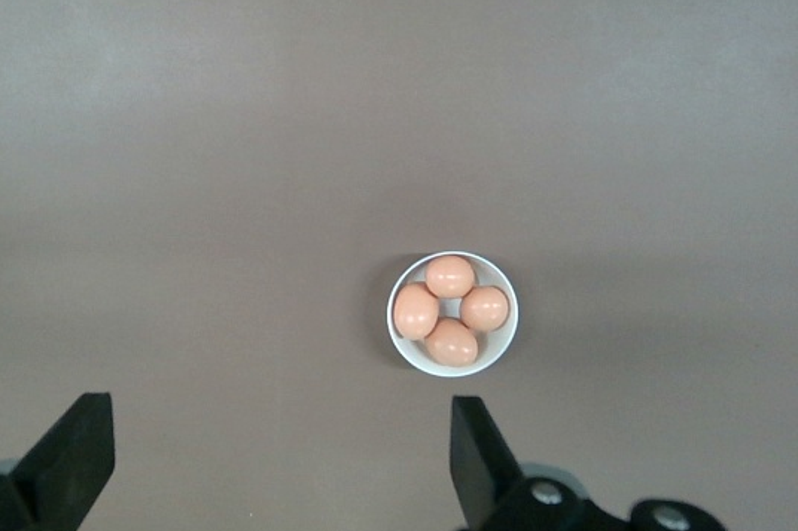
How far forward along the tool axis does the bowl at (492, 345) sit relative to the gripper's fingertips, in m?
0.356 m

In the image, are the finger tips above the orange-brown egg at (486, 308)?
No

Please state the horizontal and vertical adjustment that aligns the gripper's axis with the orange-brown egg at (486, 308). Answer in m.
0.159 m to the right / 0.080 m down

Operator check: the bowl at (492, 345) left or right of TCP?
Right

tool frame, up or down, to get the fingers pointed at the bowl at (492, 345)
Down

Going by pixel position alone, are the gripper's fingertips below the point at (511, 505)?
No

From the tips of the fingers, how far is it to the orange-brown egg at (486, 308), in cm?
38.9 cm

